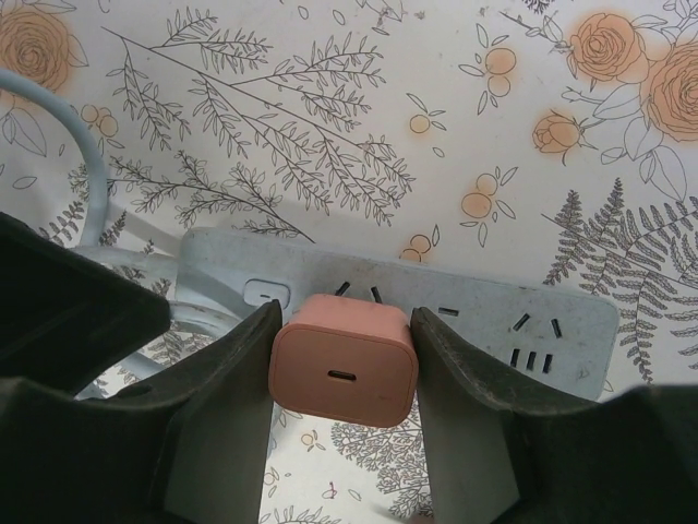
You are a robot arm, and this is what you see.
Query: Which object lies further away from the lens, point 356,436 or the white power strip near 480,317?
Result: Point 356,436.
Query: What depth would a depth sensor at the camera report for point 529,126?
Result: About 183mm.
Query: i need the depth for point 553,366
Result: About 165mm.
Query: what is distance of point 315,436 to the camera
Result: About 204mm.
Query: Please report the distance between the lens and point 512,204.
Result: About 187mm.
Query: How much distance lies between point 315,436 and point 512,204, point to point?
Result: About 140mm.
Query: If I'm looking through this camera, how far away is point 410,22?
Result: About 182mm.
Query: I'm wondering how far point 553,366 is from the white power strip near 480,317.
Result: About 34mm.
